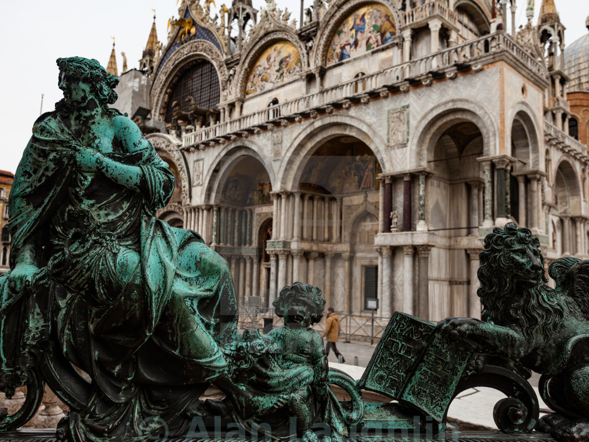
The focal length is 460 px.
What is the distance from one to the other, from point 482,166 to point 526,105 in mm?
2073

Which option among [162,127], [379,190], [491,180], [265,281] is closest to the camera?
[491,180]

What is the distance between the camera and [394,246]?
13667 millimetres

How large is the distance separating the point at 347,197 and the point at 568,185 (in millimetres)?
9367

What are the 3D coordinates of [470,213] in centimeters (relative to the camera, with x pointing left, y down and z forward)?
(-589, -26, 1527)

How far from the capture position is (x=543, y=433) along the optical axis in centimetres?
178

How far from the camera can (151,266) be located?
5.38ft

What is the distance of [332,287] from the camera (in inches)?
712

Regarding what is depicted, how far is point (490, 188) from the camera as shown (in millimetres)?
12158

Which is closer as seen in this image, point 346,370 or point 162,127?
point 346,370

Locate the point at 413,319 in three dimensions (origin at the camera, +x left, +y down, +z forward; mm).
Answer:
(-491, 404, 1872)

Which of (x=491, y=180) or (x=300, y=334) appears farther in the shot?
(x=491, y=180)

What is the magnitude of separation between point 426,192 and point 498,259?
12259 millimetres

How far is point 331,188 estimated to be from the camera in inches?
738

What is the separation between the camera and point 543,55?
834 inches

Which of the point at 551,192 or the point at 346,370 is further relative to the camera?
the point at 551,192

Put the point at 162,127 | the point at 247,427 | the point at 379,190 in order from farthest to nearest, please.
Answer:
the point at 162,127 > the point at 379,190 > the point at 247,427

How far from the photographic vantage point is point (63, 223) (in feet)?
5.74

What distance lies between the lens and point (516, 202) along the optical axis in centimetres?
1399

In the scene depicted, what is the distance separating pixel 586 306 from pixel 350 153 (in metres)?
16.4

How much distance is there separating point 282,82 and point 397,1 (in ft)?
20.0

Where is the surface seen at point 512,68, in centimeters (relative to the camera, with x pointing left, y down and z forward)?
(-599, -417, 1253)

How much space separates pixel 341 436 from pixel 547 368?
0.85 metres
